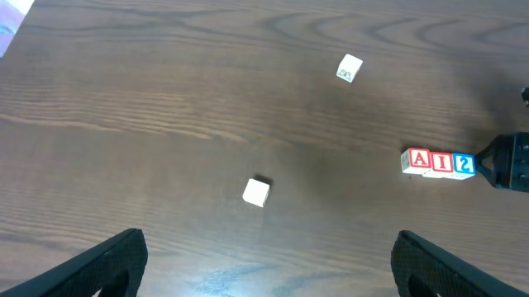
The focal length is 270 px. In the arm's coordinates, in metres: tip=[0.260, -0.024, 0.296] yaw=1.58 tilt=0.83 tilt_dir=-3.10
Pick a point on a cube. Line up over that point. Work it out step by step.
Cube: at (416, 163)
Where the gripper would land: (271, 251)
Gap right in the picture ~ 0.209 m
Gap up in the picture ~ 0.121 m
Picture right, in the arm's axes = (cos(yaw), sin(yaw)) = (cos(1.58), sin(1.58)) = (-0.009, 1.000)
Picture up, in the arm's axes = (-sin(yaw), cos(yaw)) = (-1.000, -0.009)
Move = gap right * picture right + gap up * picture up = 0.209 * (-0.009, 1.000) + 0.121 * (-1.000, -0.009) = (-0.123, 0.208) m
Goal = tip + move = (0.260, -0.024) + (-0.123, 0.208) = (0.137, 0.184) m
Distance to move = sqrt((-0.123)**2 + 0.208**2) = 0.242 m
Already lined up (within 0.02 m)? 0.242 >= 0.02, so no
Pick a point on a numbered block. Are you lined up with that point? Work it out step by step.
Numbered block: at (464, 160)
Where the gripper would land: (271, 251)
Gap right in the picture ~ 0.277 m
Gap up in the picture ~ 0.125 m
Picture right, in the arm's axes = (cos(yaw), sin(yaw)) = (cos(1.58), sin(1.58)) = (-0.009, 1.000)
Picture up, in the arm's axes = (-sin(yaw), cos(yaw)) = (-1.000, -0.009)
Move = gap right * picture right + gap up * picture up = 0.277 * (-0.009, 1.000) + 0.125 * (-1.000, -0.009) = (-0.127, 0.276) m
Goal = tip + move = (0.260, -0.024) + (-0.127, 0.276) = (0.133, 0.252) m
Distance to move = sqrt((-0.127)**2 + 0.276**2) = 0.304 m
Lined up (within 0.02 m)? 0.304 >= 0.02, so no
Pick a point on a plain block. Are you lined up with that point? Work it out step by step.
Plain block: at (258, 189)
Where the gripper would land: (271, 251)
Gap right in the picture ~ -0.018 m
Gap up in the picture ~ 0.084 m
Picture right, in the arm's axes = (cos(yaw), sin(yaw)) = (cos(1.58), sin(1.58)) = (-0.009, 1.000)
Picture up, in the arm's axes = (-sin(yaw), cos(yaw)) = (-1.000, -0.009)
Move = gap right * picture right + gap up * picture up = -0.018 * (-0.009, 1.000) + 0.084 * (-1.000, -0.009) = (-0.084, -0.019) m
Goal = tip + move = (0.260, -0.024) + (-0.084, -0.019) = (0.176, -0.043) m
Distance to move = sqrt((-0.084)**2 + (-0.019)**2) = 0.086 m
Lined up (within 0.02 m)? 0.086 >= 0.02, so no
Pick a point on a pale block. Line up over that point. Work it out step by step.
Pale block: at (351, 63)
Where the gripper would land: (271, 251)
Gap right in the picture ~ 0.134 m
Gap up in the picture ~ 0.299 m
Picture right, in the arm's axes = (cos(yaw), sin(yaw)) = (cos(1.58), sin(1.58)) = (-0.009, 1.000)
Picture up, in the arm's axes = (-sin(yaw), cos(yaw)) = (-1.000, -0.009)
Move = gap right * picture right + gap up * picture up = 0.134 * (-0.009, 1.000) + 0.299 * (-1.000, -0.009) = (-0.300, 0.131) m
Goal = tip + move = (0.260, -0.024) + (-0.300, 0.131) = (-0.040, 0.107) m
Distance to move = sqrt((-0.300)**2 + 0.131**2) = 0.327 m
Already lined up (within 0.02 m)? 0.327 >= 0.02, so no
